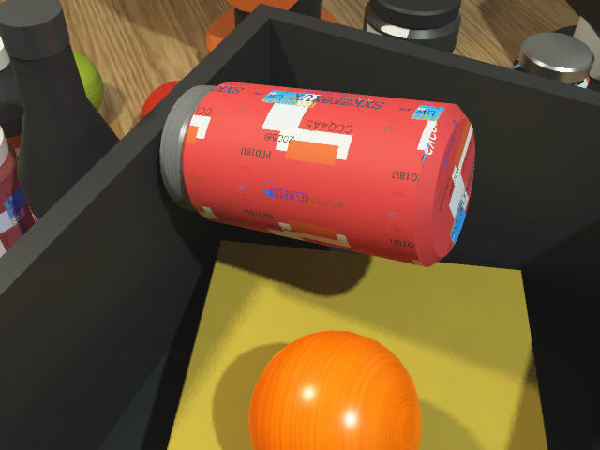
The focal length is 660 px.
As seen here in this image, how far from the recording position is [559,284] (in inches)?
18.49

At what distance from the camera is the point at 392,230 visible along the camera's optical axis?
0.289 metres

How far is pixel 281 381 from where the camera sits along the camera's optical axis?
0.286 m

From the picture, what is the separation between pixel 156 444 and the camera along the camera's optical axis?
0.401 metres

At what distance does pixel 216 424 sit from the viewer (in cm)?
34.9

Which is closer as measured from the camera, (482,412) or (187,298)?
(482,412)

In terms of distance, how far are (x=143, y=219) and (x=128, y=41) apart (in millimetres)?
413

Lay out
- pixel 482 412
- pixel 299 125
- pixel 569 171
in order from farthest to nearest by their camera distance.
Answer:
1. pixel 569 171
2. pixel 482 412
3. pixel 299 125

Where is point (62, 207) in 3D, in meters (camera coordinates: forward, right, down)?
(0.303, -0.109, -0.008)

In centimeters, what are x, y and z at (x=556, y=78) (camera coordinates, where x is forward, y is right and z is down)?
(51.6, 20.0, -11.4)

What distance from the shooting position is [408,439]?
0.286 metres

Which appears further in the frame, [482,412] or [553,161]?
[553,161]

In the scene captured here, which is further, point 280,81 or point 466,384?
point 280,81

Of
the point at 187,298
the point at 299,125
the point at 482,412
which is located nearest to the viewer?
the point at 299,125

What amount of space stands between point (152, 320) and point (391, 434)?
0.614 ft

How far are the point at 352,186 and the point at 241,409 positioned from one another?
0.471ft

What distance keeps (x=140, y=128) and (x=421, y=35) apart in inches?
9.82

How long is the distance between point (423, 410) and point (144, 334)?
17.2 centimetres

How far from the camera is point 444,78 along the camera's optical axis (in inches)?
15.67

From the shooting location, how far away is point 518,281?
421 mm

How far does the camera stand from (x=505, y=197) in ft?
1.438

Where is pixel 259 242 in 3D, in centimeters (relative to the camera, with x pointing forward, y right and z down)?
(51.5, -3.2, 1.3)

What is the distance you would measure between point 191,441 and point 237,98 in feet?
0.581
